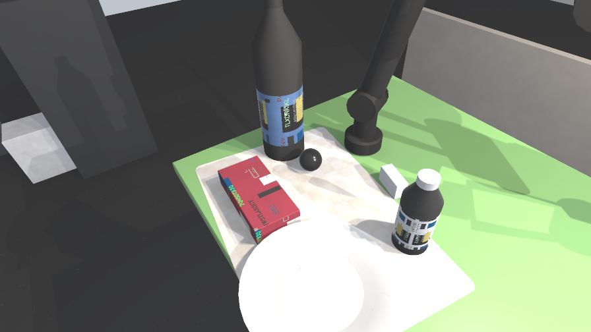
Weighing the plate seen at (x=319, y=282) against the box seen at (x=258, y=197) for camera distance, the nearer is the plate.
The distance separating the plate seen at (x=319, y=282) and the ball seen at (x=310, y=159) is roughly 23.9 centimeters.
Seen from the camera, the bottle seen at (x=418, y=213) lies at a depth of 47.4 centimeters.
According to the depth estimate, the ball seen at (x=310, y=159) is 65.9 centimeters from the camera.
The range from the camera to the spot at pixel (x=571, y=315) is 46.0 centimeters.
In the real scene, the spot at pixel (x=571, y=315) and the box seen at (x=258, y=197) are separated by 47.7 centimeters, point to point.
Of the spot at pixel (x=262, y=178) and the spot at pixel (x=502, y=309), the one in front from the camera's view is the spot at pixel (x=502, y=309).
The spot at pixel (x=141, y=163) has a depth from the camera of 208.2 centimeters.
